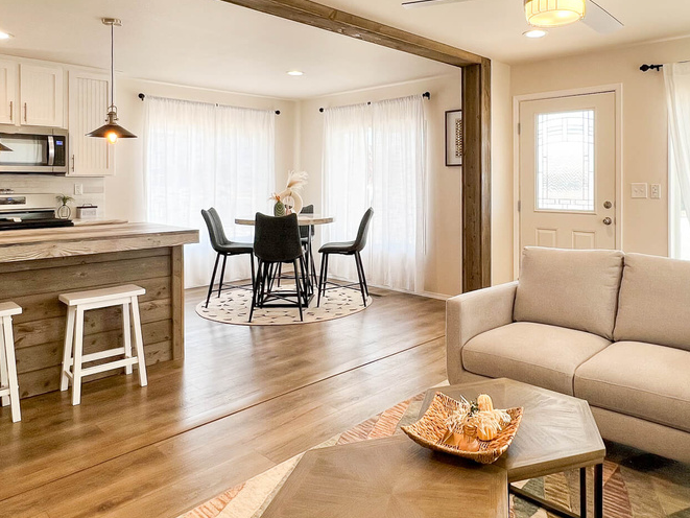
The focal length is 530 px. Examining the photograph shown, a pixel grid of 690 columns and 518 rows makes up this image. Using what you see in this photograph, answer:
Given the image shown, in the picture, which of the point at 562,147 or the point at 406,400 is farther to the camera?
the point at 562,147

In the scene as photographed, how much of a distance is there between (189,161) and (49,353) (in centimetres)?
355

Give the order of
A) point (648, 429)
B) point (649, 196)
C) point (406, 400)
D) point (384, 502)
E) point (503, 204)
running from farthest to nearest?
point (503, 204) > point (649, 196) > point (406, 400) > point (648, 429) > point (384, 502)

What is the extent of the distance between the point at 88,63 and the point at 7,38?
3.20ft

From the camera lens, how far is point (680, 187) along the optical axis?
399cm

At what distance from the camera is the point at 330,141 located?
705 centimetres

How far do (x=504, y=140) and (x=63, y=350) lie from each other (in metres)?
3.96

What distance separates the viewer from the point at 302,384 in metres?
3.48

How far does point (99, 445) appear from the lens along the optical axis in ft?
9.12

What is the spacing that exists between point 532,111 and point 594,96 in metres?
0.60

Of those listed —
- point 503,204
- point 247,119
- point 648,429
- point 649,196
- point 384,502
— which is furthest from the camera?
point 247,119

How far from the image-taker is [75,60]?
5320 millimetres

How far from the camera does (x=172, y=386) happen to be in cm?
354

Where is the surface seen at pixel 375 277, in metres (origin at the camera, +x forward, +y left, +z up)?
(6.70, -0.40, -0.22)

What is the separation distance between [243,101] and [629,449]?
6086mm

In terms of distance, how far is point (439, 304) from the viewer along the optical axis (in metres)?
5.72

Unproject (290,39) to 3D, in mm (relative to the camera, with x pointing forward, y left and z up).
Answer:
(4372, 434, 1810)

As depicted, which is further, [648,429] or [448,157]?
[448,157]

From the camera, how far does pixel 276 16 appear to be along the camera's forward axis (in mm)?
3496

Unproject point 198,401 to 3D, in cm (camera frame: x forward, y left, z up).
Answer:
(329, 85, -84)

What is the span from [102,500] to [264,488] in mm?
636

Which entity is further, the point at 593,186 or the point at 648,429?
the point at 593,186

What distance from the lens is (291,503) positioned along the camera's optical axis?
1.37 meters
